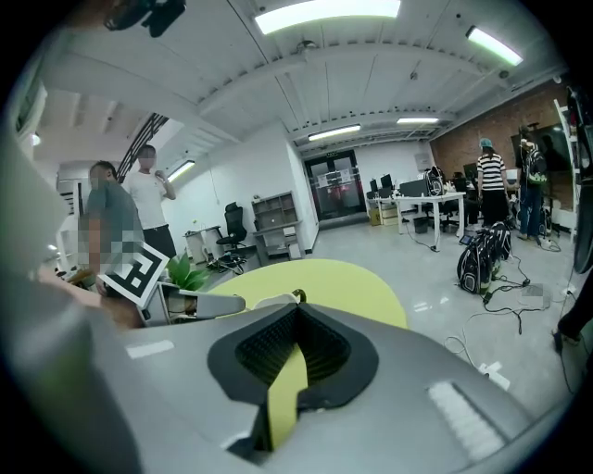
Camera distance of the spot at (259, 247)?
2.66 m
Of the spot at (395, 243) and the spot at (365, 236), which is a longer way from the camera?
the spot at (365, 236)
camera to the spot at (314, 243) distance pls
3.35 m
